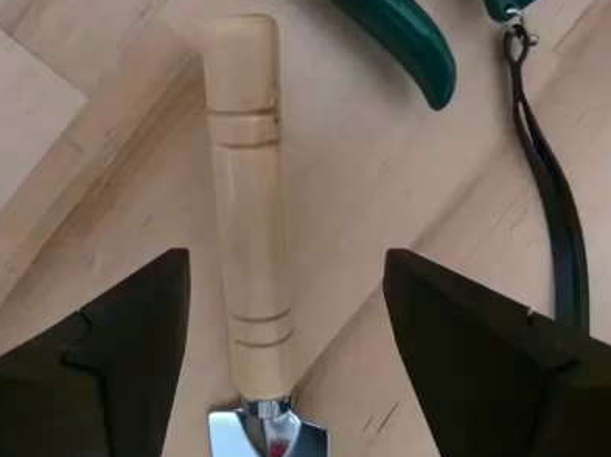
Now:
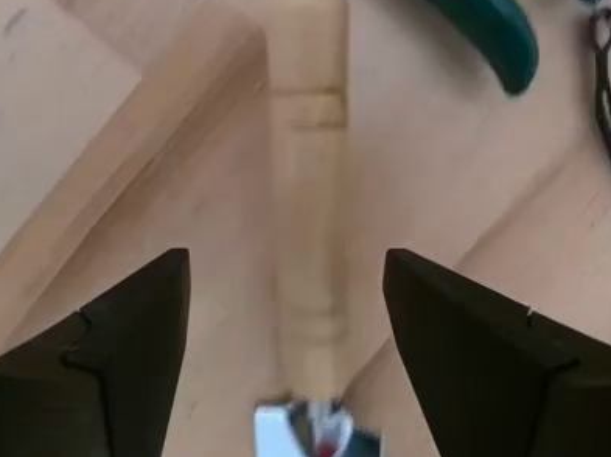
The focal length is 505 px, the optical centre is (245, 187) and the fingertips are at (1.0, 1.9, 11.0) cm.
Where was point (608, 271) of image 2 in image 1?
[531, 268]
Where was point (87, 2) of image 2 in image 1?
[29, 28]
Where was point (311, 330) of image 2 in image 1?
[257, 334]
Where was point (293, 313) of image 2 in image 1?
[239, 318]
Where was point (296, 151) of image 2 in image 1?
[235, 168]
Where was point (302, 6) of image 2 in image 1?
[234, 34]
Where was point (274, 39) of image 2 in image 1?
[209, 65]
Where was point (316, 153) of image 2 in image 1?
[254, 169]
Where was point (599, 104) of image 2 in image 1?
[516, 113]
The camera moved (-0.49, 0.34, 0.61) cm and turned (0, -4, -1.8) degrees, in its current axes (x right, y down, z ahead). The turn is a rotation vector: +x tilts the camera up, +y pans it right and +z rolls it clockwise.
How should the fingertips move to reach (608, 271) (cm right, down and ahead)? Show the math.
Same point in image 1: (531, 268)
Lens distortion: small
Corrected for the turn = (531, 268) rotated by (0, 4, 1.8) degrees = (577, 281)
Parallax in x = 577 − 608 = -31 px
Pixels from centre = 577 − 245 = 332 px
Depth = (focal length × move right − pixels from centre × move ahead) / parallax = (505 × (-0.49) − 332 × 0.61) / (-31) = (-247.45 − 202.52) / (-31) = -449.97 / (-31) = 14.5 cm
Right of the camera ≈ 10.6 cm
Down from the camera ≈ 2.4 cm
From the fingertips = (right, down, depth) − fingertips = (10.6, 2.4, 14.5) − (1.0, 1.9, 11.0) = (9.6, 0.5, 3.5) cm
Is that point where the fingertips would close? no
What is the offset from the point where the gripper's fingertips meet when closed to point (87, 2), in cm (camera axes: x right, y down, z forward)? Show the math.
Same point in image 1: (29, 28)
Lens distortion: small
Corrected for the turn = (29, 28) rotated by (0, 4, 1.8) degrees = (74, 26)
Parallax in y = 26 − 2 = 24 px
Pixels from centre = 26 − 187 = -161 px
Depth = (focal length × move down − pixels from centre × move ahead) / parallax = (505 × 0.34 − (-161) × 0.61) / 24 = (171.7 − (-98.21)) / 24 = 269.91 / 24 = 11.2 cm
Right of the camera = (x − centre x) × depth / focal length = (87 − 245) × 11.2 / 505 = -3.5 cm
Down from the camera = (y − centre y) × depth / focal length = (2 − 187) × 11.2 / 505 = -4.1 cm
From the fingertips = (right, down, depth) − fingertips = (-3.5, -4.1, 11.2) − (1.0, 1.9, 11.0) = (-4.5, -6.0, 0.2) cm
Is that point where the fingertips would close? no
